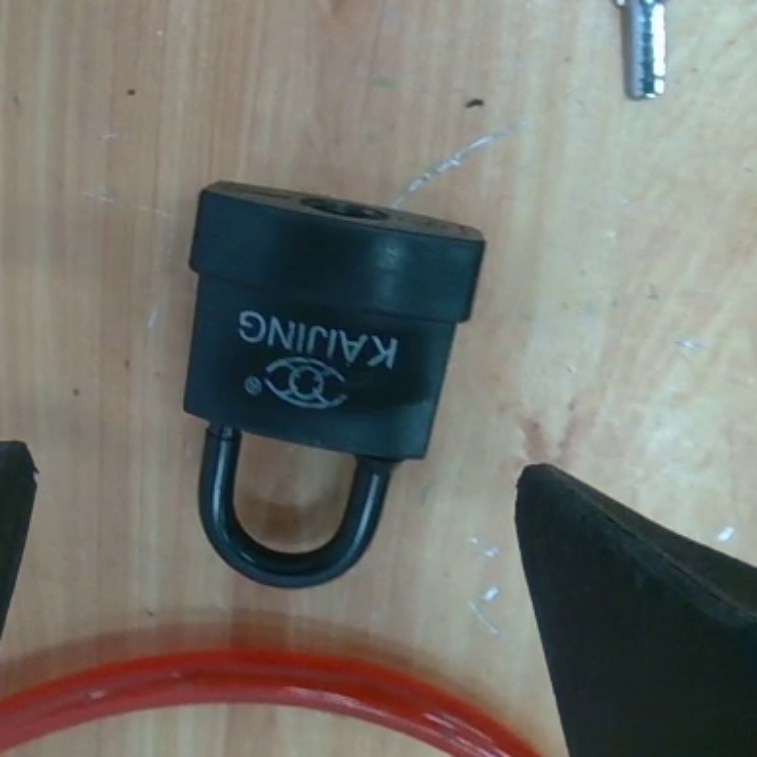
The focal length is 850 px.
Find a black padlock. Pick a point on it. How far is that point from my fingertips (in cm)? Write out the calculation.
Where the fingertips would meet: pixel (272, 472), depth ≈ 14.9 cm
Black padlock: pixel (338, 279), depth ≈ 16.2 cm
Ahead = object depth − fingertip depth = 16.2 − 14.9 = 1.3 cm
Right of the fingertips ≈ 1.3 cm
Down from the fingertips ≈ -3.5 cm
Total distance = √(ahead² + right² + down²) = √(1.3² + 1.3² + (-3.5)²) = 4.0 cm
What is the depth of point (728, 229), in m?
0.176
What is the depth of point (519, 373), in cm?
18.9
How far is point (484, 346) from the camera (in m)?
0.188
